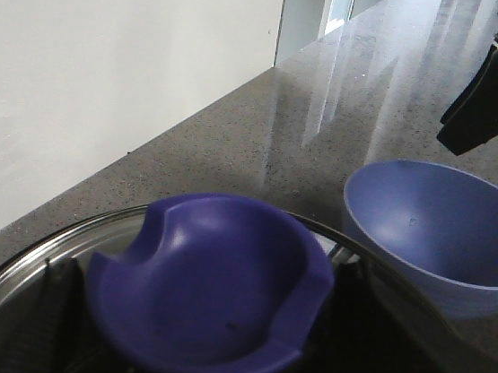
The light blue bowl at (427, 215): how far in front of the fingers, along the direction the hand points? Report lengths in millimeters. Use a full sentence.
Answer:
Counting only the direction the gripper points, the light blue bowl at (427, 215) is ahead of the jaw tips by 257 millimeters.
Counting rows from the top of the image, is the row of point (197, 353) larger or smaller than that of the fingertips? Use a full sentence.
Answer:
The row number is larger for point (197, 353).
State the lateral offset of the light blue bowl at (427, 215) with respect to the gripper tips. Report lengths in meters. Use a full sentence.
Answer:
Lining my fingers up with the light blue bowl at (427, 215) takes a sideways move of 0.197 meters to the right.
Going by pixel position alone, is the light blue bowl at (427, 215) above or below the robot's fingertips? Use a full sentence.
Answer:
In the photo, the light blue bowl at (427, 215) is above the robot's fingertips.
